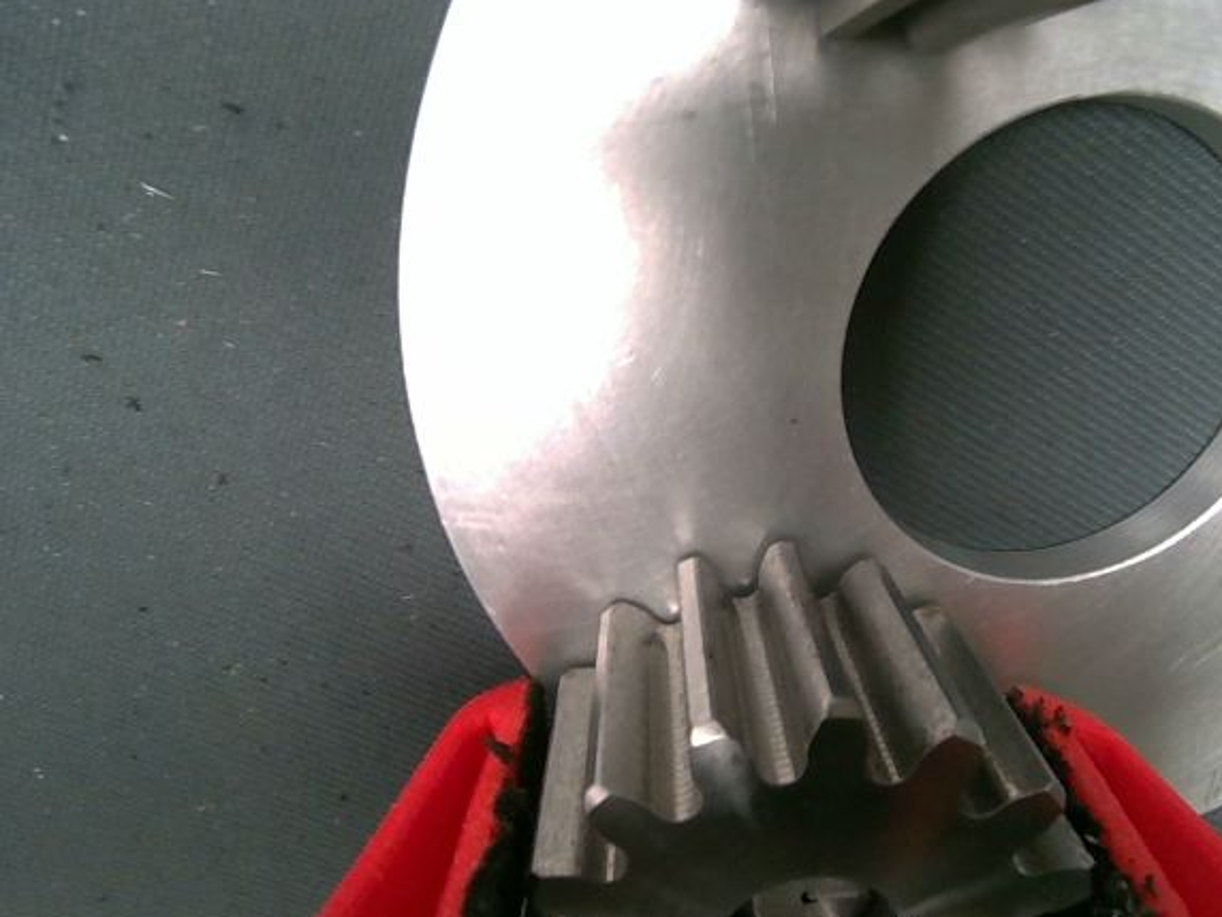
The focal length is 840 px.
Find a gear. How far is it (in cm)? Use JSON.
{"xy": [804, 813], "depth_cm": 6.9}
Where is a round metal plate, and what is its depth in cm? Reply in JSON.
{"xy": [663, 182], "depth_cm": 7.5}
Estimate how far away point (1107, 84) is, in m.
0.077
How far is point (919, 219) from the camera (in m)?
0.084
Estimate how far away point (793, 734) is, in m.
0.069
